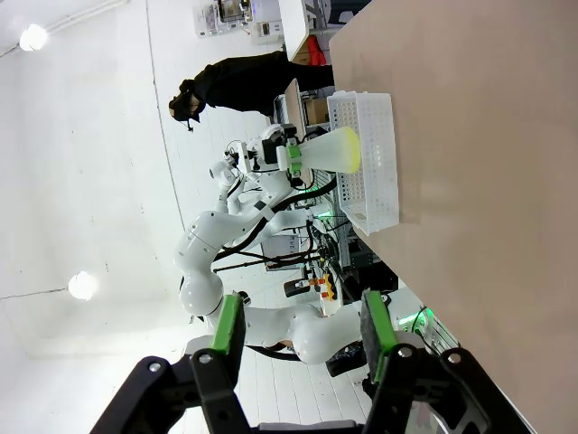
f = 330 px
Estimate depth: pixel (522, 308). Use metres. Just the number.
0.313
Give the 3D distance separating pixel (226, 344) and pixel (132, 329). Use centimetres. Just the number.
472.6
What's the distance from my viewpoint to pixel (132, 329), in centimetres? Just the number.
402.6
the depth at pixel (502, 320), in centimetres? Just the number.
35.3
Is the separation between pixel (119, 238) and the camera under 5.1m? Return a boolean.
true
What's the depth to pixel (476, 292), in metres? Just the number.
0.413
